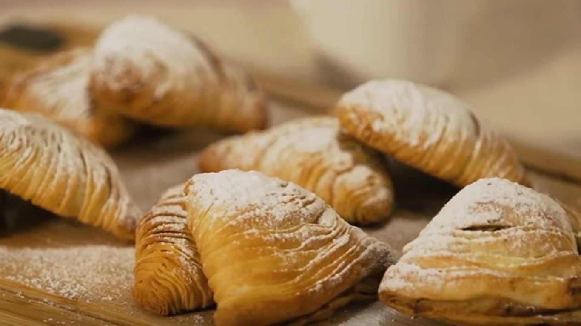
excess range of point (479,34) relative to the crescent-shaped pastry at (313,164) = 192 millimetres
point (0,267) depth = 682 millimetres
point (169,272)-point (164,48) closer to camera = point (169,272)
